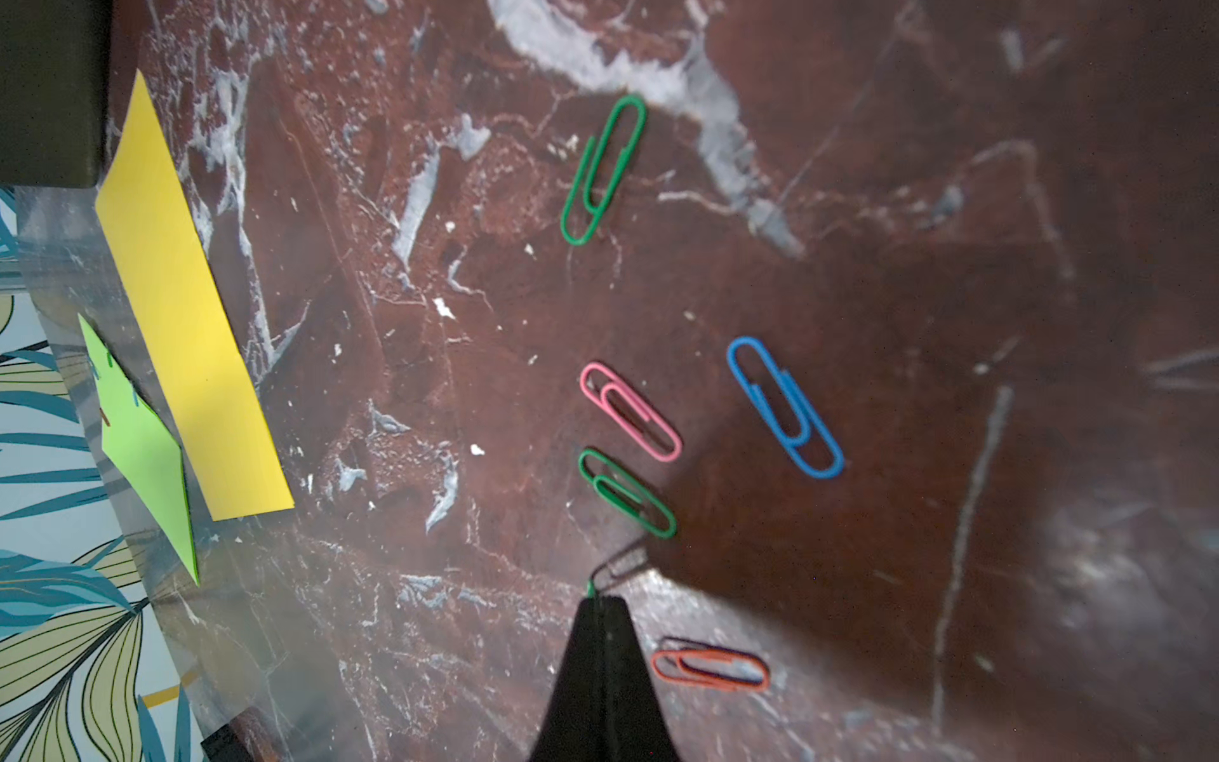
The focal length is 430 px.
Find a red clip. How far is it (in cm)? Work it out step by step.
Position in the image: (616, 385)
Edges: (584, 369), (678, 455)
Size in the image = √((678 − 584)² + (455 − 369)²) = 127 px
Physical size ≈ 2.9 cm
Distance = focal length × physical size / size in the image = 430 × 2.9 / 127 = 9.8 cm
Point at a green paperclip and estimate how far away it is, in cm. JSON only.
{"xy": [628, 99], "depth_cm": 8.2}
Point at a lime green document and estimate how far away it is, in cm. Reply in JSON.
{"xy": [141, 448], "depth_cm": 37.4}
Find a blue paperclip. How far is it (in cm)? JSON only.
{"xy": [810, 421], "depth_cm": 7.7}
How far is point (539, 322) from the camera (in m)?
0.11
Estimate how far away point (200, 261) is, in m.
0.21
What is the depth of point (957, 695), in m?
0.07
